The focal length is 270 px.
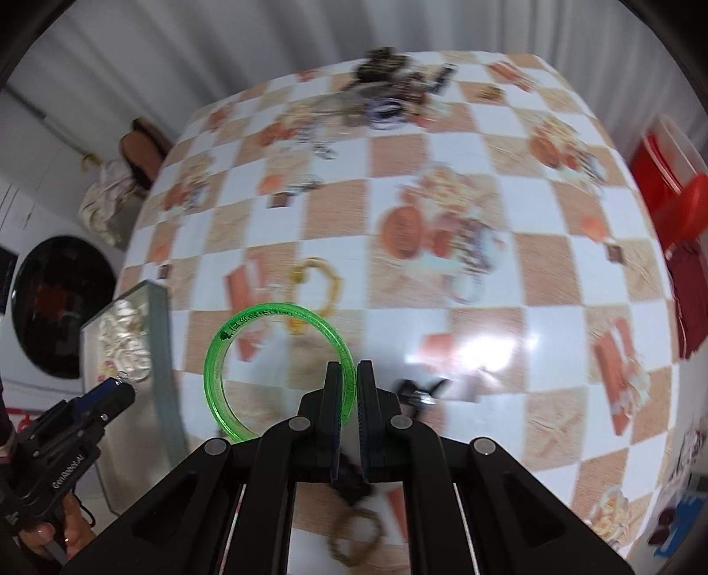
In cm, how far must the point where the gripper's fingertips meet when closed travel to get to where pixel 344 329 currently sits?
8.9

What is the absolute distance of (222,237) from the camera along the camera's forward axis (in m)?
0.28

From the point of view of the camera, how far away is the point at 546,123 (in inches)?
8.55

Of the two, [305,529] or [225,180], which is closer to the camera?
[305,529]

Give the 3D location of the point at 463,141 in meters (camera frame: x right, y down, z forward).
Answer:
(0.125, -0.173, 0.238)

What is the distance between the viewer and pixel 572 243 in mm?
182

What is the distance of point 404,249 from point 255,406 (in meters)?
0.19

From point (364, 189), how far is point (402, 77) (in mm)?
179

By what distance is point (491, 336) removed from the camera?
0.608 ft

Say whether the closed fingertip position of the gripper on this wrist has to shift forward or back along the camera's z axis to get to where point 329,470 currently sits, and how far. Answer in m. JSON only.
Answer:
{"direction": "back", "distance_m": 0.067}

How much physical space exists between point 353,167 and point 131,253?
36.5 centimetres

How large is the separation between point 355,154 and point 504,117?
198 mm

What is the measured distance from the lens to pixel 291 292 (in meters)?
0.24

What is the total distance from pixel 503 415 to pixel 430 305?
105 millimetres

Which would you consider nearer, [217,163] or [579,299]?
[579,299]

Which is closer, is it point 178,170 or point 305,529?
point 305,529

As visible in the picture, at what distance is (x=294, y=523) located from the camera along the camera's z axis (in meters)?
0.18

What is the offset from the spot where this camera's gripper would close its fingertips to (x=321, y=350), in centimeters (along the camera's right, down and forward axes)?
(-2.2, 0.2, 8.7)

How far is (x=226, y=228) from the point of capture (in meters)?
0.28

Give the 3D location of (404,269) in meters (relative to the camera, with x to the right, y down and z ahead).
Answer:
(0.046, -0.026, 0.217)

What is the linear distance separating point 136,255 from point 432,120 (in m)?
0.45

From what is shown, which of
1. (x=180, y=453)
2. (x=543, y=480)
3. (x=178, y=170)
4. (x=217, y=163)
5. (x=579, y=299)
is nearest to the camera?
(x=543, y=480)

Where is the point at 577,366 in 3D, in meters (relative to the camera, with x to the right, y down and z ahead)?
(0.186, 0.052, 0.157)

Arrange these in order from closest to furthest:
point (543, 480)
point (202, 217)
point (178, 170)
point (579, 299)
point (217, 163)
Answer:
point (543, 480) < point (579, 299) < point (202, 217) < point (217, 163) < point (178, 170)

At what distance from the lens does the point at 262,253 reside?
258 mm

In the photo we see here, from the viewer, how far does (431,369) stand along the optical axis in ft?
0.63

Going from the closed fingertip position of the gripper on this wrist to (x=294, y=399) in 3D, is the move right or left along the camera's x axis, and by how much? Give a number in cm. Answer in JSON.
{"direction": "left", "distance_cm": 4.4}
